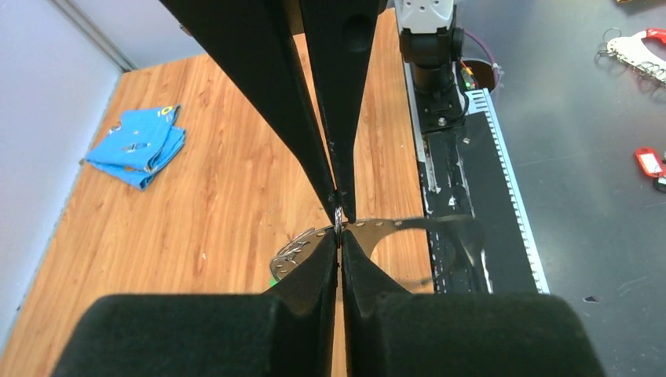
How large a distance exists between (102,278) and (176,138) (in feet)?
0.95

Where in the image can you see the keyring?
[393,225]

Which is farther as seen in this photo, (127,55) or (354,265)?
(127,55)

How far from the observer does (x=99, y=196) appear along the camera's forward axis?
68.0 centimetres

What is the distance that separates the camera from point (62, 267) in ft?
2.02

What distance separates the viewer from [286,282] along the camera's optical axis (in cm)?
9.0

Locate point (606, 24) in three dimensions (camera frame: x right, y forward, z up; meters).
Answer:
(0.452, 0.567, 0.283)

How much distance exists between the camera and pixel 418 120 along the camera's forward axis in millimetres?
571

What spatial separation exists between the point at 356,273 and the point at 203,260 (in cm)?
51.1

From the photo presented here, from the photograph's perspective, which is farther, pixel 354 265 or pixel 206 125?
pixel 206 125

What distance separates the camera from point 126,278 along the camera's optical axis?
0.57 m

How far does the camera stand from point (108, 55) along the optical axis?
2.854ft

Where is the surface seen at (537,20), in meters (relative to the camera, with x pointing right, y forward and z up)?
(0.362, 0.611, 0.313)

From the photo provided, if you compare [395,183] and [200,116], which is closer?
[395,183]

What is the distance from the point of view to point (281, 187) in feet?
1.89

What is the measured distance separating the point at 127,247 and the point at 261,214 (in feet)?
0.85

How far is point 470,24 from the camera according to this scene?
0.65m

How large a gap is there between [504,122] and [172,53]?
82.4 cm
